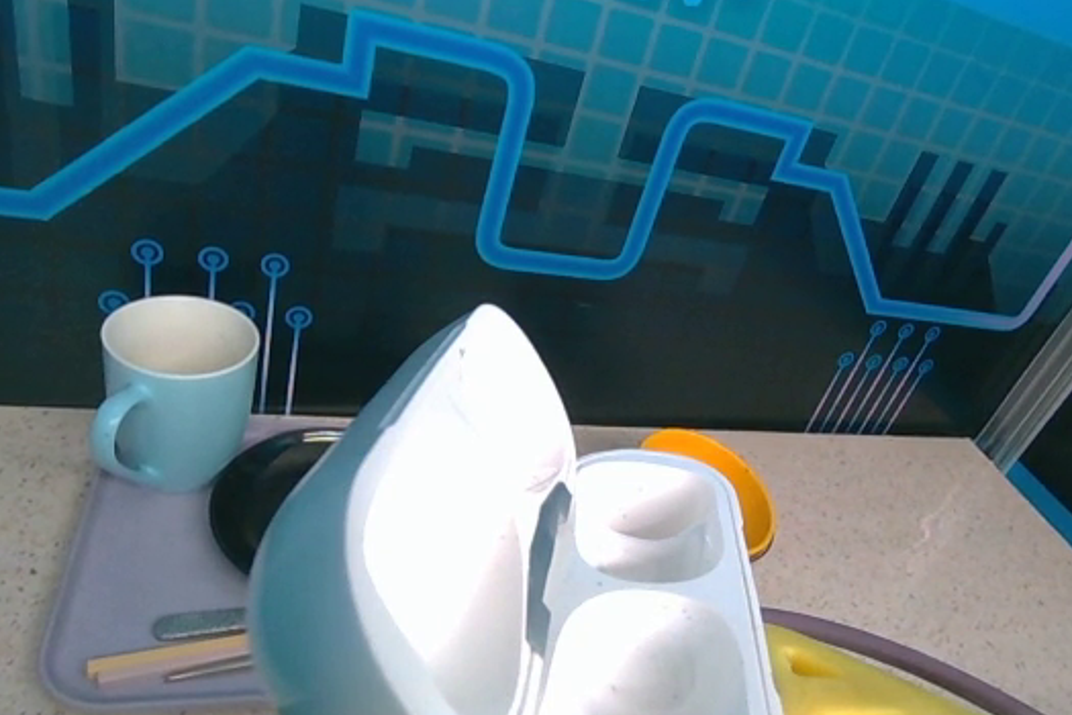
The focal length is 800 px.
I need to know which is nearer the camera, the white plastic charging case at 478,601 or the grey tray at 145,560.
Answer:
the white plastic charging case
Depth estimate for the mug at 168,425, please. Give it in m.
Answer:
0.458 m
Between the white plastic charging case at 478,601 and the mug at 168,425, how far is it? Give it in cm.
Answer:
46.5 cm
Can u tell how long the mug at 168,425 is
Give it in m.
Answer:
0.118 m
